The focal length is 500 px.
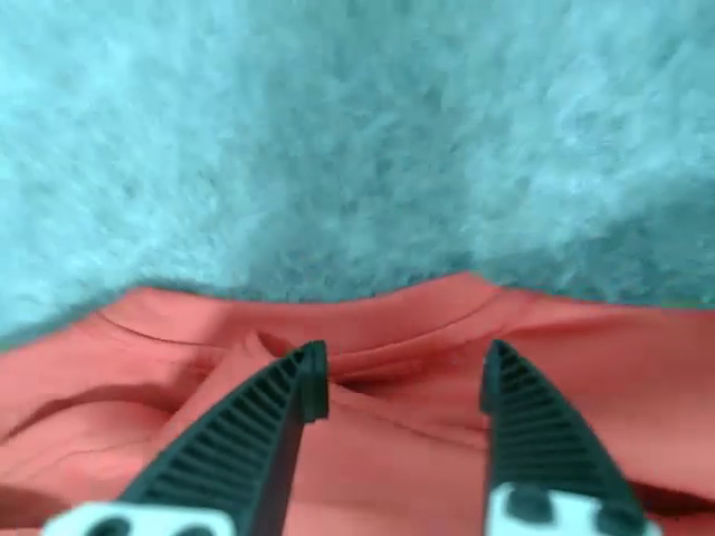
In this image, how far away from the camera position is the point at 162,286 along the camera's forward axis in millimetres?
180

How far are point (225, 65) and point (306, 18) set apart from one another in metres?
0.031

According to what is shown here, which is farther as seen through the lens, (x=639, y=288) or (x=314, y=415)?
(x=639, y=288)

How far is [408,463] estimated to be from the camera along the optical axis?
16.4 centimetres

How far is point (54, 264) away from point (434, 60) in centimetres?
15.0

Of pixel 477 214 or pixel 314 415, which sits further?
pixel 477 214

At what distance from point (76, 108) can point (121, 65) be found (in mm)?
22

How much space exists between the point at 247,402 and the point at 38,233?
0.125m

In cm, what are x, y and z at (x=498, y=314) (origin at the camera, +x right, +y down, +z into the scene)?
(4.6, 1.5, 16.4)

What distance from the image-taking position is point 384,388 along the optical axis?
0.543 feet

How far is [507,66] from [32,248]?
0.176 m

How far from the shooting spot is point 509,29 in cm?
16.4

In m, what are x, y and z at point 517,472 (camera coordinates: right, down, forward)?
(0.027, 0.034, 0.085)

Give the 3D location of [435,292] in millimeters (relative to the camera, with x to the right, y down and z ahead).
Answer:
(27, 8, 172)

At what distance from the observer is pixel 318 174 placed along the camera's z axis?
173 mm

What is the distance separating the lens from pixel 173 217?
17.7 centimetres

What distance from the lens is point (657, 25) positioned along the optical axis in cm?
16.1

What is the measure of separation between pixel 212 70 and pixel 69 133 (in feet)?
0.180

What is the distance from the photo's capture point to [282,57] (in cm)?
16.9

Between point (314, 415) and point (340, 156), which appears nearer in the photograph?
point (314, 415)

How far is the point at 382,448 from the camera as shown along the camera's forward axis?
0.543 ft
